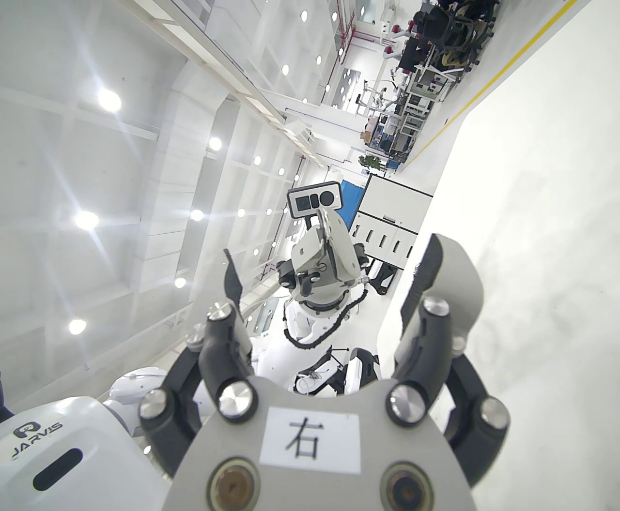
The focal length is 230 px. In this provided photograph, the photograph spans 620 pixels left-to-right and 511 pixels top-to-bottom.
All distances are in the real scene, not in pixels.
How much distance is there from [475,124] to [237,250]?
558.8cm

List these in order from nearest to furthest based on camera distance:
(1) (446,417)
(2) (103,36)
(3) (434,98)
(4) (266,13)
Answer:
(1) (446,417)
(2) (103,36)
(4) (266,13)
(3) (434,98)

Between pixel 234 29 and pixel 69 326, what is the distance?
187.89 inches

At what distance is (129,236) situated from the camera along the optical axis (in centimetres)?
312.2

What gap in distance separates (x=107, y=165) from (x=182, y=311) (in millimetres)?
3078

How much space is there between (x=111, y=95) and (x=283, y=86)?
11.110ft

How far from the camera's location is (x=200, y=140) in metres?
3.504

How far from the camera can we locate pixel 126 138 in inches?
103.85

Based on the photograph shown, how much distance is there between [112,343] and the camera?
10.979ft

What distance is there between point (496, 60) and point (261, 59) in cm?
356.8

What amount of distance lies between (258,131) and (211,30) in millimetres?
1943

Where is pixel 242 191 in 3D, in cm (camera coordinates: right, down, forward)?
(-153.5, -117.2, 494.4)

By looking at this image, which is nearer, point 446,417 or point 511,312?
point 511,312

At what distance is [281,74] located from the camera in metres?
4.515

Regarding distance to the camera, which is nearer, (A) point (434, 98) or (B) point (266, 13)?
(B) point (266, 13)

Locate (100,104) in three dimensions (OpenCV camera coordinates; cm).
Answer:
(-231.8, -152.1, 223.6)

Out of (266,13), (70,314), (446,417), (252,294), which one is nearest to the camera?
(446,417)

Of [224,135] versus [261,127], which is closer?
[224,135]

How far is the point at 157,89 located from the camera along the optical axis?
8.874 ft

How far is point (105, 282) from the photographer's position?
9.874 ft

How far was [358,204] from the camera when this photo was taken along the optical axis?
2.100 metres

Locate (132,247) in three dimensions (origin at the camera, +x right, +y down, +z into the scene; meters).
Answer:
(-2.668, 0.025, 3.216)

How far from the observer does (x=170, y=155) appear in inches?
124.85
